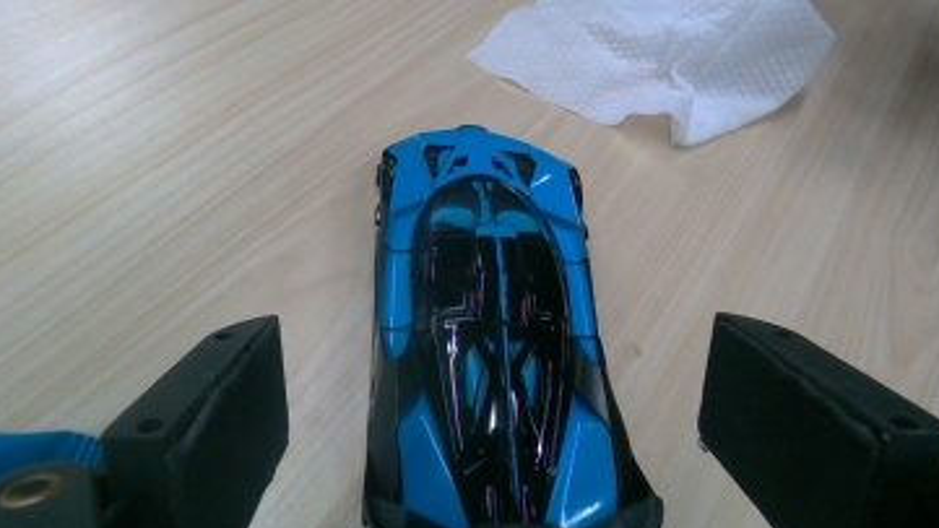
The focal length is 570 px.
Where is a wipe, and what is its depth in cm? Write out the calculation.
Pixel: (669, 61)
Edges: (492, 72), (812, 72)
Apparent size = 812 - 492 = 320 px
Physical size ≈ 13.7 cm
Distance = focal length × physical size / apparent size = 570 × 13.7 / 320 = 24.4 cm
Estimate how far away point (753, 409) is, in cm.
8.5
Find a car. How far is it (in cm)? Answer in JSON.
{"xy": [490, 352], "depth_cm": 14.3}
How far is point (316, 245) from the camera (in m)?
0.189
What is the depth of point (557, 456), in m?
0.135
